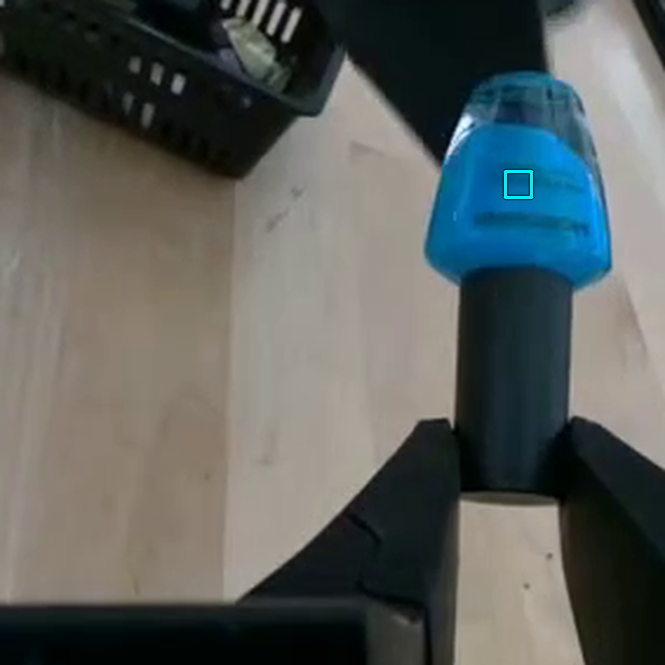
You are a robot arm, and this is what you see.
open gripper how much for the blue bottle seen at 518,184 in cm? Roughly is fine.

2cm

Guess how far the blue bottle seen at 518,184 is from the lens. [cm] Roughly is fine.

10cm

